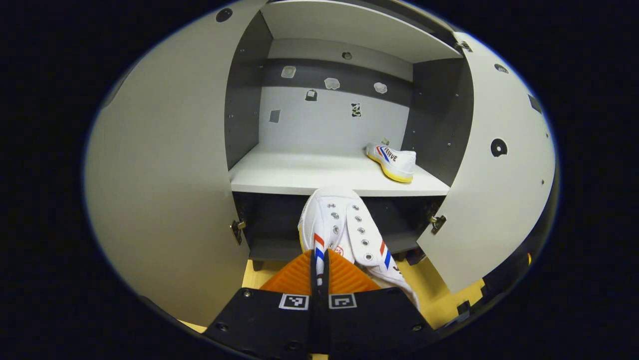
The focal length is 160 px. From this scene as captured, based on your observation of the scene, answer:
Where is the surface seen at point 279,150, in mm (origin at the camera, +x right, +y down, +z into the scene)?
(-109, -100, 426)

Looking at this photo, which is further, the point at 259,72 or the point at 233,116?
the point at 259,72

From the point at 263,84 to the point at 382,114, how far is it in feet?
1.252

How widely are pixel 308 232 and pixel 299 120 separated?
0.392m

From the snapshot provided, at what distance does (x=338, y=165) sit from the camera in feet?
1.150

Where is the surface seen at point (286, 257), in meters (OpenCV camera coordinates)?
(-0.069, 0.184, 0.302)

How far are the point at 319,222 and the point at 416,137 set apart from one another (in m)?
0.453

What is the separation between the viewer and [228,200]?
21.3 cm

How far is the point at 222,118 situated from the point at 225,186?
10.9cm

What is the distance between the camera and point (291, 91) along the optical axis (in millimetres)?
383

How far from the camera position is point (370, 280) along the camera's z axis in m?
0.082

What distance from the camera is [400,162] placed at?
0.284 metres

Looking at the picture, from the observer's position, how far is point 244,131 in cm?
31.4

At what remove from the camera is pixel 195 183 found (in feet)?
0.413

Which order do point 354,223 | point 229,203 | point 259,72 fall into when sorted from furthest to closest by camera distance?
point 259,72
point 229,203
point 354,223

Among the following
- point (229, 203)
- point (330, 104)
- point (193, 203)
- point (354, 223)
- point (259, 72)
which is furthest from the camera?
point (330, 104)

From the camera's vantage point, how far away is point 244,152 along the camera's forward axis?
33.3 cm

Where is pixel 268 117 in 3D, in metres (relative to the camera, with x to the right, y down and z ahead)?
(-0.150, -0.215, 0.420)

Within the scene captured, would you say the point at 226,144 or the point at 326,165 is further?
the point at 326,165

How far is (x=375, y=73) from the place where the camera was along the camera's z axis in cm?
36.3

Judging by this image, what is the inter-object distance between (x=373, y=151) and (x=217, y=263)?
423mm

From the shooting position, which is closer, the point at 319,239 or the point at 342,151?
the point at 319,239

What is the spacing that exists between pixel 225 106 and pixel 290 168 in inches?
7.04
